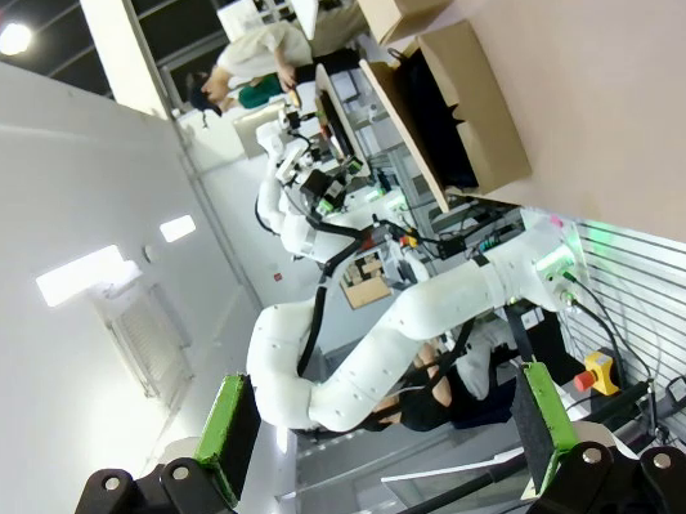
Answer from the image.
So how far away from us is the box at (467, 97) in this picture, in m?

0.603

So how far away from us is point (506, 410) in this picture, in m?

2.932

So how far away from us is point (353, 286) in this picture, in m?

3.583

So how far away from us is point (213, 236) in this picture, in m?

5.612

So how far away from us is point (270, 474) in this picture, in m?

4.206

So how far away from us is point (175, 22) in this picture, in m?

5.510

